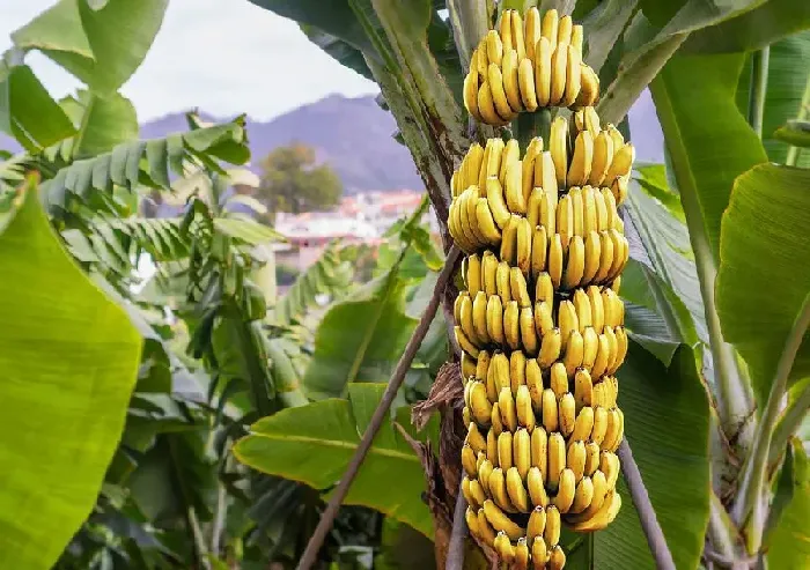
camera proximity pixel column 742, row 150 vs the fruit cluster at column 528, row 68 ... the fruit cluster at column 528, row 68
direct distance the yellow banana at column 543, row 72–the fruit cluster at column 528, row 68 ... 0.03 metres
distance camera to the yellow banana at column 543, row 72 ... 1.97 metres
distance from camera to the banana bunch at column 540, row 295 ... 1.94 metres
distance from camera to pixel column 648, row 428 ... 2.74 metres
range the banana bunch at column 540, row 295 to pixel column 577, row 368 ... 0.16 metres
